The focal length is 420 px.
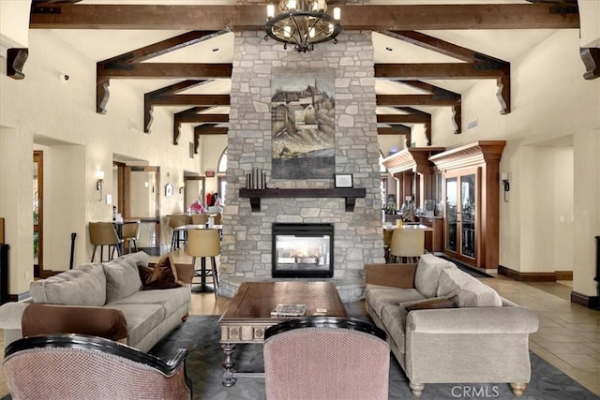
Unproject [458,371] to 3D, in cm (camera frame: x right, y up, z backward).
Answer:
(117, -126, -305)

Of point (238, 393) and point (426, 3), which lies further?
point (426, 3)

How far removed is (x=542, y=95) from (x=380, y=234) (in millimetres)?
3423

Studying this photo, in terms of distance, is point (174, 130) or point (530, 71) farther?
point (174, 130)

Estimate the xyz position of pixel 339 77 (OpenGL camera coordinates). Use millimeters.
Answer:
(612, 1886, -6383)

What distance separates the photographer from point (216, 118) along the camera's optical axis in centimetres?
1259

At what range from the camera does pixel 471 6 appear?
5512 mm

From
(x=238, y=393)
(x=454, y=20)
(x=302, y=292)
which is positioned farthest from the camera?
(x=454, y=20)

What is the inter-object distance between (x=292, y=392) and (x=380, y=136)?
14.9 m

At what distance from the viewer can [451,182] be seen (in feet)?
31.8

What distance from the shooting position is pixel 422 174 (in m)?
11.2

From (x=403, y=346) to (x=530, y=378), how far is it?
99 cm

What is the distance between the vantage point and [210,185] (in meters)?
15.9

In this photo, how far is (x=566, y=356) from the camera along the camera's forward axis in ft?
12.7

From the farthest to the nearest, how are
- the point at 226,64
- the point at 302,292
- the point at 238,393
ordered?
the point at 226,64
the point at 302,292
the point at 238,393

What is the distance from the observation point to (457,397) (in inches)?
121

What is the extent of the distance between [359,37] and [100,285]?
16.4 feet

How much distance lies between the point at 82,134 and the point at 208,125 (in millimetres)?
7907

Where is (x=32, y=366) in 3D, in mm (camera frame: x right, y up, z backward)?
(-1140, -711, -1771)

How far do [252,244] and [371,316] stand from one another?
235 centimetres

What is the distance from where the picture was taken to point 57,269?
299 inches

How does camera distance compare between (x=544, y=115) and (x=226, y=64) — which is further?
(x=226, y=64)

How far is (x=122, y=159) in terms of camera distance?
10094 mm
